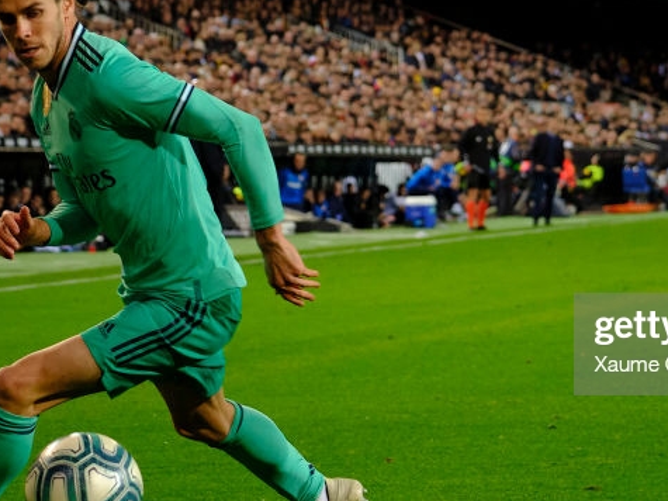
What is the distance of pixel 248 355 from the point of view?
11.7 metres

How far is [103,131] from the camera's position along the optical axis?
5.08 m

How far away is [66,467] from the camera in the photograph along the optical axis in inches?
202

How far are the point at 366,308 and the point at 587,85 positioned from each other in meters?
33.2

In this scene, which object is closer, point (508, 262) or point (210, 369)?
point (210, 369)

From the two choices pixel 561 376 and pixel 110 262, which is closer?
pixel 561 376

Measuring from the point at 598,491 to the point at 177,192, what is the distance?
270cm

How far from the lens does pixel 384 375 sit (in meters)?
10.6

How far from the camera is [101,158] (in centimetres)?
510

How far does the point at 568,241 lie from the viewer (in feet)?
78.6

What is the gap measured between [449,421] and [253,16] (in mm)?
29219

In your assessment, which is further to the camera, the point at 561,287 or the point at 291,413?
the point at 561,287

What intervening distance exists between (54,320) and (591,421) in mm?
6476

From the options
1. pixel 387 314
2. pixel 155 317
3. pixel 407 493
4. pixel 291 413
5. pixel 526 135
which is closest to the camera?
pixel 155 317

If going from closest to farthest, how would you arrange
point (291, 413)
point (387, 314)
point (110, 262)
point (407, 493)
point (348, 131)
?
point (407, 493)
point (291, 413)
point (387, 314)
point (110, 262)
point (348, 131)

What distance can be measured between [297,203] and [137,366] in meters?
20.4

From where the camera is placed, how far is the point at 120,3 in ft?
109

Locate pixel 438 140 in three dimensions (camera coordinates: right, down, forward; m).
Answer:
(2.44, -2.59, 35.59)

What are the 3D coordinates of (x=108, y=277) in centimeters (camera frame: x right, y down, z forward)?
(-261, 31, 1794)

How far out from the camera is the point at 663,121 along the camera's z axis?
45.0 meters

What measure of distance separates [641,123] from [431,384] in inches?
1393

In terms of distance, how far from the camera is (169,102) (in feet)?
16.1

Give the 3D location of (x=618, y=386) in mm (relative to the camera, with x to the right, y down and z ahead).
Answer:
(1748, 837, 9327)
